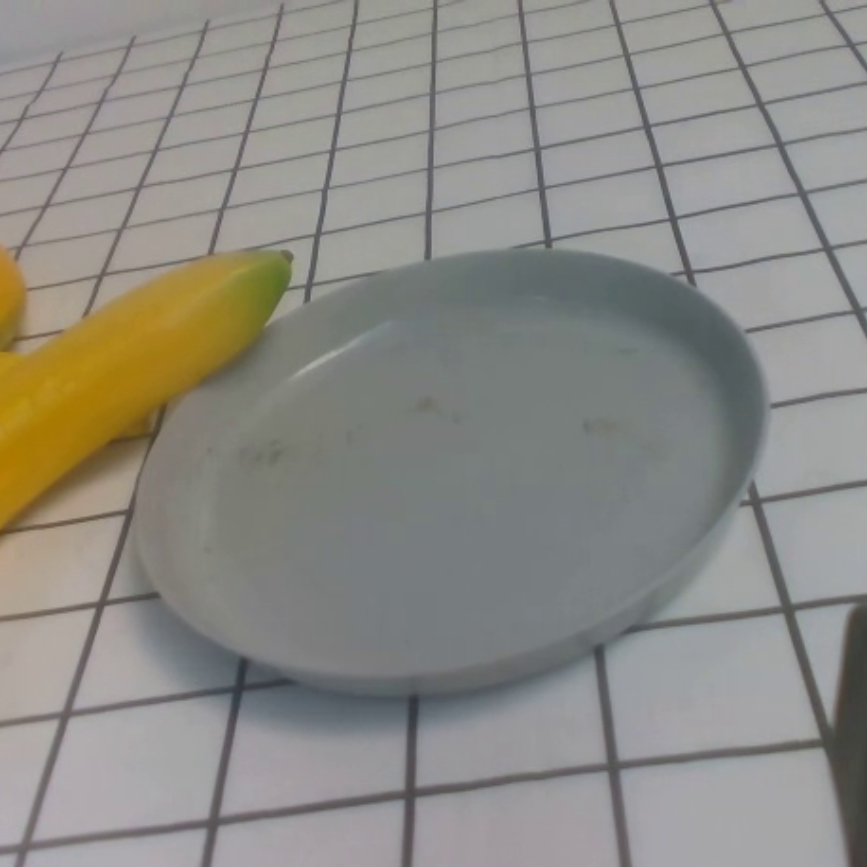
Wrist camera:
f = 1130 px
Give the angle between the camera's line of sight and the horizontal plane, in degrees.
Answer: 38
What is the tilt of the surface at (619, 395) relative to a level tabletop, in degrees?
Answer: 2
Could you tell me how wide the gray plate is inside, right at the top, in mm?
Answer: 176
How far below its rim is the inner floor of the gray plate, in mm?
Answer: 14
